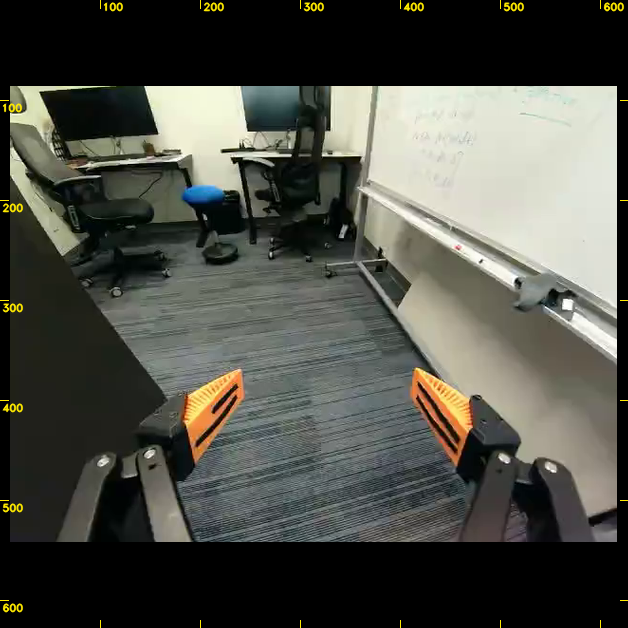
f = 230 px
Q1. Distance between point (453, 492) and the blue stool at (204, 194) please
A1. roughly 2.31 m

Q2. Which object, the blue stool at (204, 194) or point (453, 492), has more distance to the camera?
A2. the blue stool at (204, 194)

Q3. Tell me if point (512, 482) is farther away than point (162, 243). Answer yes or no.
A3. no

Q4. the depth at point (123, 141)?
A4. roughly 2.07 m

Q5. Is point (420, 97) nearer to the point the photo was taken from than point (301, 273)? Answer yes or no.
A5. yes

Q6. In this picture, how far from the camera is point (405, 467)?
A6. roughly 0.89 m

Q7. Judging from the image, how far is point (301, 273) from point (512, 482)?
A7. roughly 2.00 m

